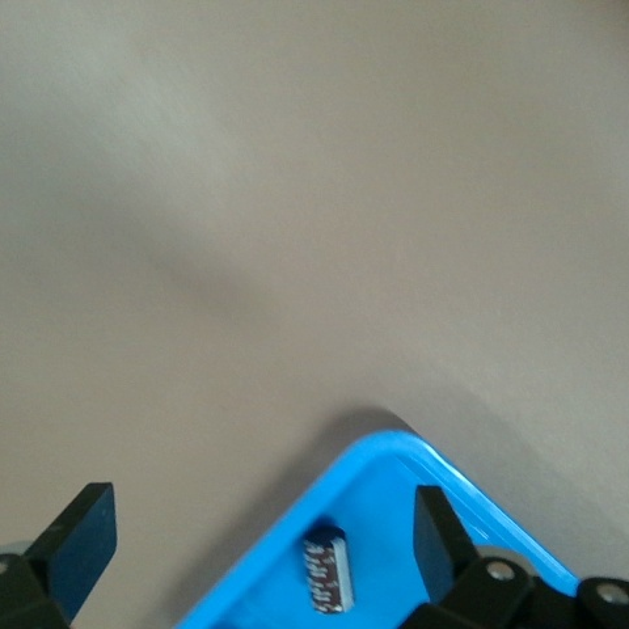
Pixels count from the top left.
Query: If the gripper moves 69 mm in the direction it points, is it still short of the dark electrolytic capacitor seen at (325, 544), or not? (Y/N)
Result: Y.
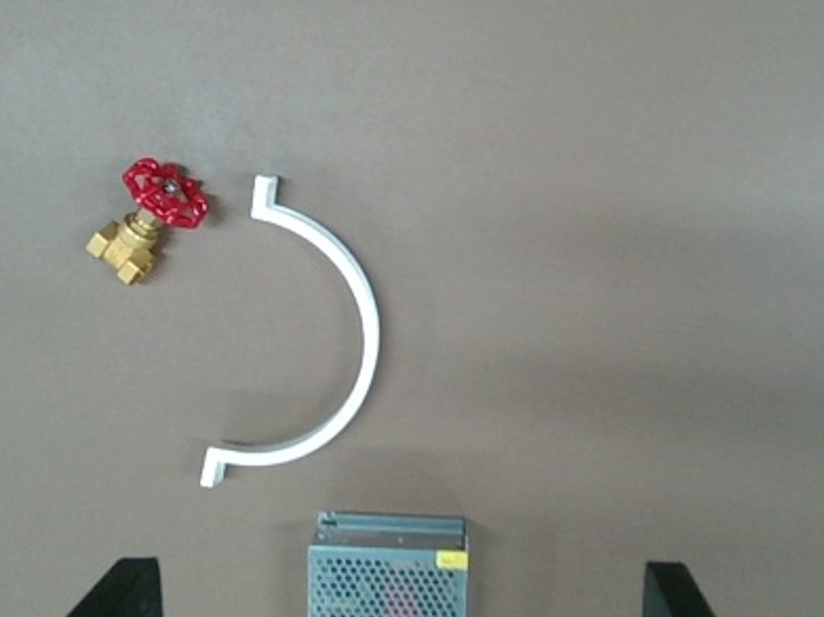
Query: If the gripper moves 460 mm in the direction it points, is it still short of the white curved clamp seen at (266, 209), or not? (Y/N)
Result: N.
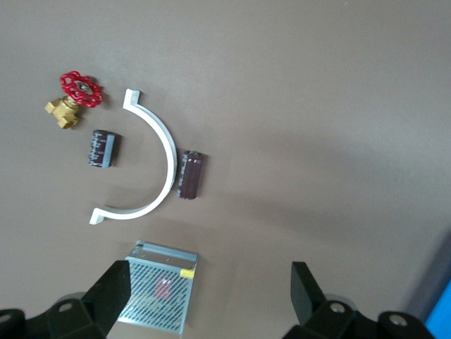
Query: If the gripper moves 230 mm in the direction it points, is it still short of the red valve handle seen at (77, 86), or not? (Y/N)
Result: N.
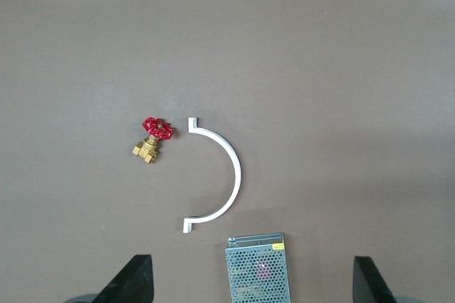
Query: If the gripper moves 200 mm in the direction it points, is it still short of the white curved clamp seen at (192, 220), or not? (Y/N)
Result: Y.
